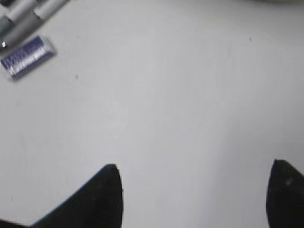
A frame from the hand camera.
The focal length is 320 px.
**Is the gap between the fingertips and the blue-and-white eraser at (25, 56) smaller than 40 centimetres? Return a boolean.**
true

